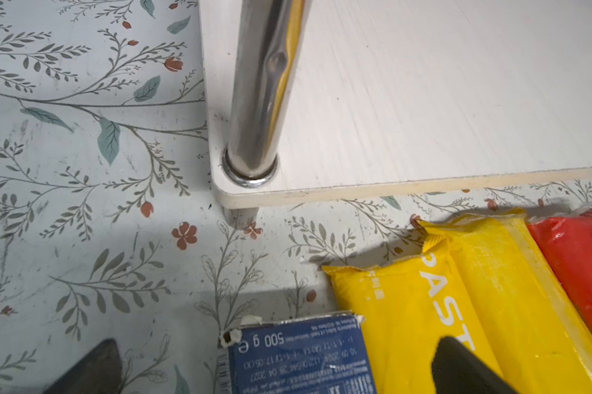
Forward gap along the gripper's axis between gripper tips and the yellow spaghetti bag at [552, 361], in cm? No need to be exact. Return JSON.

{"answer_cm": 6}

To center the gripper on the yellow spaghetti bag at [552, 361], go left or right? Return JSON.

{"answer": "right"}

